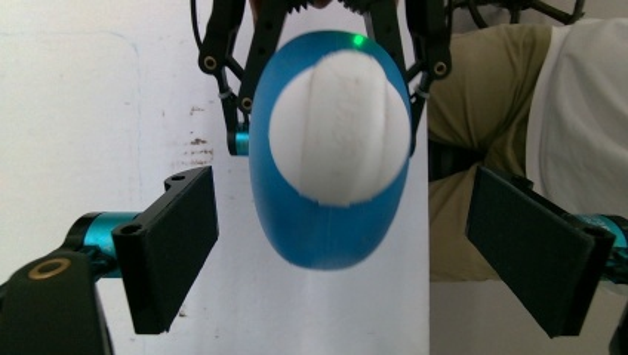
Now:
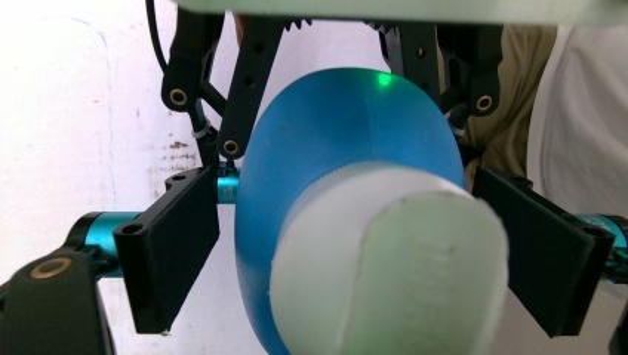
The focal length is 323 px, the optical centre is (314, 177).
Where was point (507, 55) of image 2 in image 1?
[504, 62]
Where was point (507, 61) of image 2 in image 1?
[504, 68]
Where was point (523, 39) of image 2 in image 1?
[519, 46]
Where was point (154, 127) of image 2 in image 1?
[177, 126]
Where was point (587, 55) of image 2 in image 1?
[578, 59]
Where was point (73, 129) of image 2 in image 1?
[107, 128]
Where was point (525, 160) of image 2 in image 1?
[524, 160]
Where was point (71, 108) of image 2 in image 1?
[106, 109]
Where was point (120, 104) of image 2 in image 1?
[148, 105]
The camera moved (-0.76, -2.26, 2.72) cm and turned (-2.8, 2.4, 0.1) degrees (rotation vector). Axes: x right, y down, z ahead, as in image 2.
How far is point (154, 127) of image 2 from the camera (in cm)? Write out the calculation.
In image 1: (177, 126)
Lens distortion: small
With the camera's turn undone = (177, 126) rotated by (2.8, -2.4, -0.1) degrees = (159, 109)
Shift in y = 109 - 127 = -18 px
Pixels from centre = 109 - 177 = -68 px
Depth = (focal length * move down - pixels from centre * move ahead) / shift = (323 * (-2.26) - (-68) * 2.72) / (-18) = (-729.98 - (-184.96)) / (-18) = -545.02 / (-18) = 30.3 cm
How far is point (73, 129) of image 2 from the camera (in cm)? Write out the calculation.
In image 1: (107, 128)
Lens distortion: small
With the camera's turn undone = (107, 128) rotated by (2.8, -2.4, -0.1) degrees = (85, 110)
Shift in y = 110 - 129 = -19 px
Pixels from centre = 110 - 177 = -67 px
Depth = (focal length * move down - pixels from centre * move ahead) / shift = (323 * (-2.26) - (-67) * 2.72) / (-19) = (-729.98 - (-182.24)) / (-19) = -547.74 / (-19) = 28.8 cm
